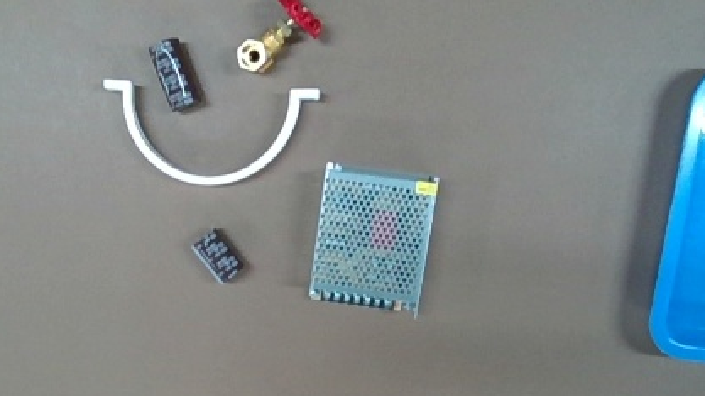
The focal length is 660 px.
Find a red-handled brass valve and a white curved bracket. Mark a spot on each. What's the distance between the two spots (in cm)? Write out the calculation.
Red-handled brass valve: at (257, 55), depth ≈ 59.7 cm
White curved bracket: at (119, 85), depth ≈ 59.9 cm
Gap in the image plane ≈ 13.0 cm
Depth gap = 59.9 - 59.7 = 0.2 cm
Straight-line distance = √(gap in the image plane² + depth gap²) = √(13.0² + 0.2²) = 13.0 cm
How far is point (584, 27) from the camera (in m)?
0.585
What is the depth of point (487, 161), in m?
0.609
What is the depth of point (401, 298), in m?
0.596
